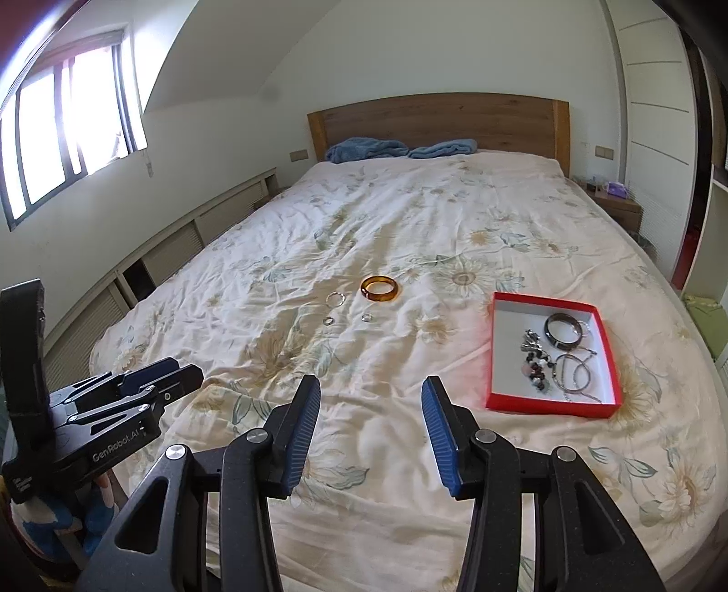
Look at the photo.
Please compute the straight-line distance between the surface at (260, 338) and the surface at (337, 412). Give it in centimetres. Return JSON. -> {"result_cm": 21.6}
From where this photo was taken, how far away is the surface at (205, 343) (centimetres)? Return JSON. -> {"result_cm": 52.3}
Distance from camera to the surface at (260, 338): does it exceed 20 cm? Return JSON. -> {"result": true}
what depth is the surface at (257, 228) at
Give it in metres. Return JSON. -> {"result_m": 1.087}
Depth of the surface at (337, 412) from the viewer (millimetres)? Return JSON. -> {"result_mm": 362}
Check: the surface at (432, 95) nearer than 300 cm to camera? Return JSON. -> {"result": true}
